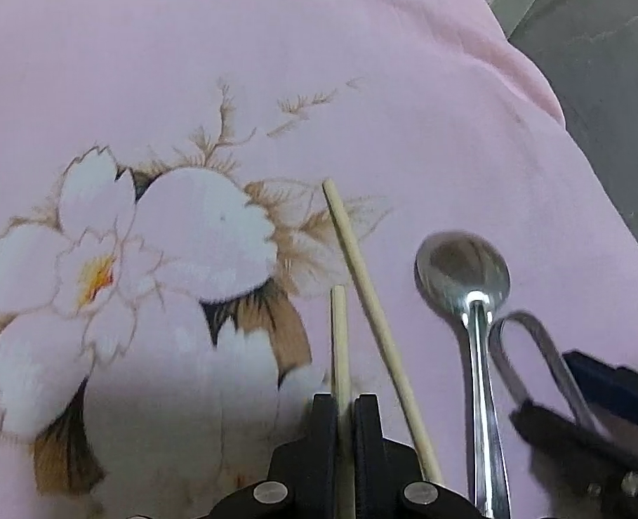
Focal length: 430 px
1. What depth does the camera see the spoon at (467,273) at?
15.3 cm
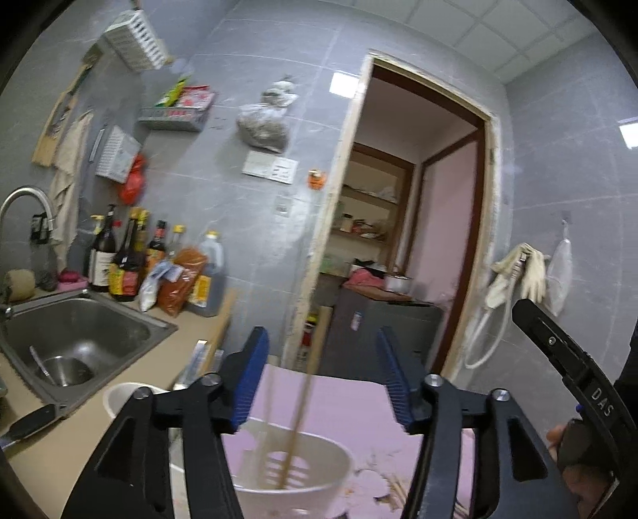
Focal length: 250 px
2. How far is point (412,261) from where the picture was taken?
190.4 cm
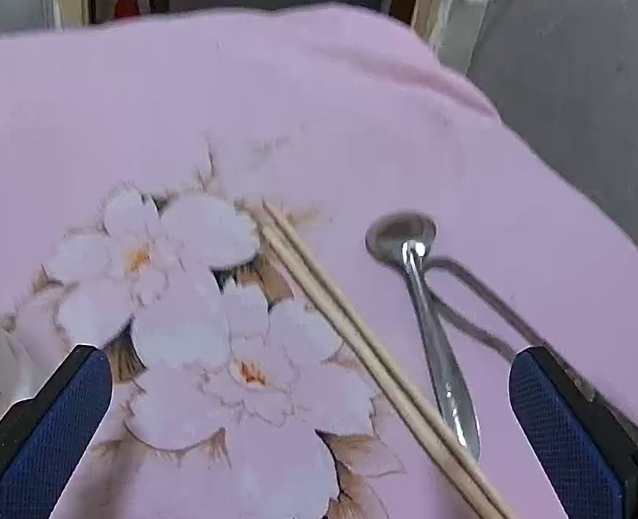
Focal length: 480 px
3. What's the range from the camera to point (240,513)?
13.2 cm
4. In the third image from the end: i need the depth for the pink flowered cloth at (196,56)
17.7 cm
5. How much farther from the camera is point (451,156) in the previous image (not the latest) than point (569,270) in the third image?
127.7 cm
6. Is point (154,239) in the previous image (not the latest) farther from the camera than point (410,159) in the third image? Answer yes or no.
yes
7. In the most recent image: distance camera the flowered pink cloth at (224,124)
28.2 cm
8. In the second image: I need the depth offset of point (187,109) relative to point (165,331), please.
11.8 cm
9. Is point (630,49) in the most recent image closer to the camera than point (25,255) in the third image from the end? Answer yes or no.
no
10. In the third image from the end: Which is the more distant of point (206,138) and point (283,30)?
point (283,30)
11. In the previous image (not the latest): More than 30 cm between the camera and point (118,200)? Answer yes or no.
yes
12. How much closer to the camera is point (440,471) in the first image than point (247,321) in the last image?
7.0 cm
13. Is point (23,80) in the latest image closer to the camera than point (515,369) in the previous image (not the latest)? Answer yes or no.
yes
